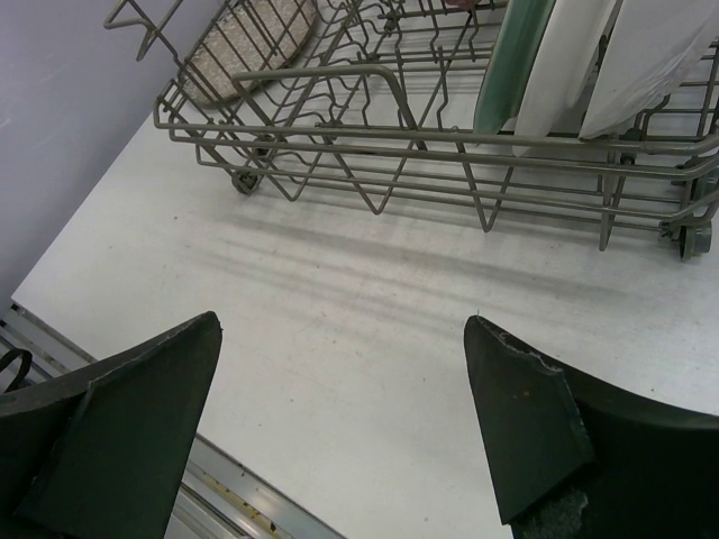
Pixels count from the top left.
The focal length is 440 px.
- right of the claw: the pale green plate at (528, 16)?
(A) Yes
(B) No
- (A)
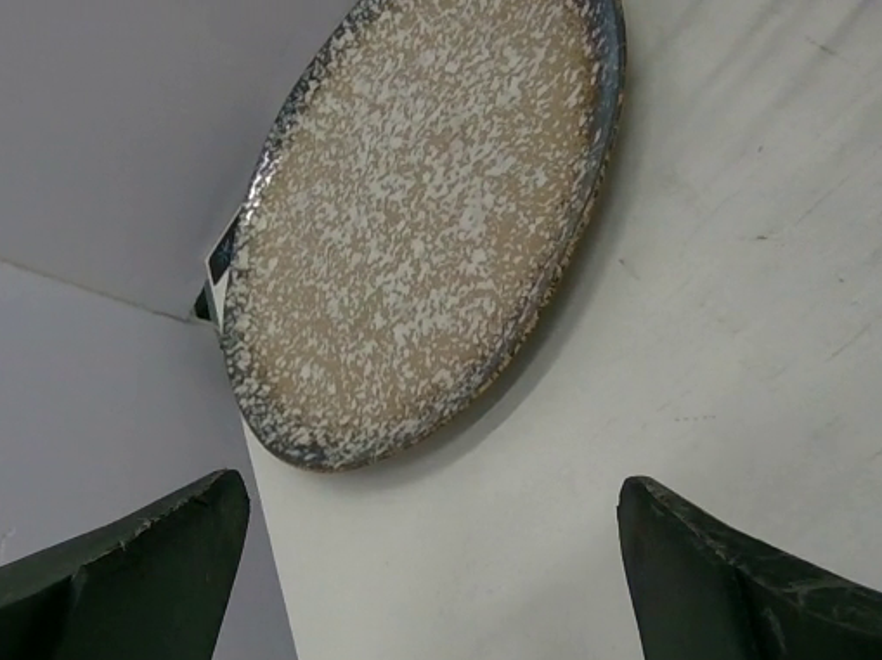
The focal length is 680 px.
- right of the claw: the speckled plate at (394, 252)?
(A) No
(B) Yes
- (A)
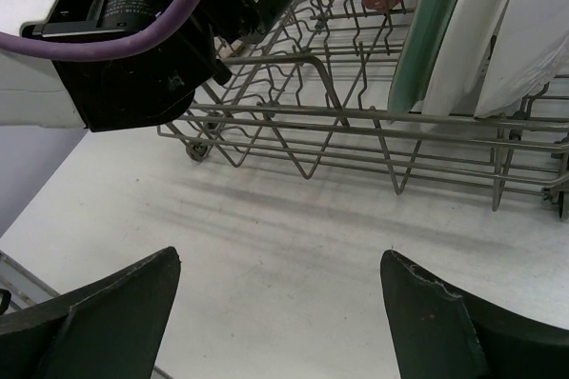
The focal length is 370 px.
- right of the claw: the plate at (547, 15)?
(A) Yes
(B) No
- (A)
